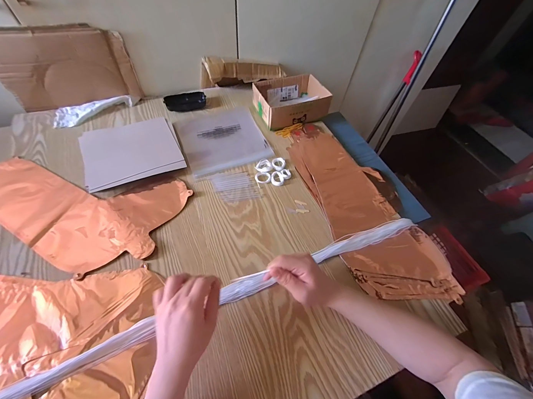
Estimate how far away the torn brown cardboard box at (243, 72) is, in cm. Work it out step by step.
Edge pixels: (200, 72), (285, 72)
True size ≈ 25.3 cm
Size in pixels = 285 − 200 = 85 px
Focal length ≈ 230 px
Depth = focal length × true size ÷ size in pixels = 230 × 25.3 ÷ 85 = 68.5 cm
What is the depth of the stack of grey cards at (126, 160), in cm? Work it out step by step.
Edge pixels: (83, 164), (177, 139)
True size ≈ 22.3 cm
Size in pixels = √((177 − 83)² + (164 − 139)²) = 97 px
Depth = focal length × true size ÷ size in pixels = 230 × 22.3 ÷ 97 = 52.9 cm
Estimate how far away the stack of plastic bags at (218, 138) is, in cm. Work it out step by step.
Edge pixels: (182, 150), (260, 129)
True size ≈ 20.5 cm
Size in pixels = √((260 − 182)² + (150 − 129)²) = 81 px
Depth = focal length × true size ÷ size in pixels = 230 × 20.5 ÷ 81 = 58.2 cm
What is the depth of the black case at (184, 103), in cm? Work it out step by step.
Edge pixels: (164, 103), (206, 98)
True size ≈ 11.8 cm
Size in pixels = √((206 − 164)² + (103 − 98)²) = 42 px
Depth = focal length × true size ÷ size in pixels = 230 × 11.8 ÷ 42 = 64.6 cm
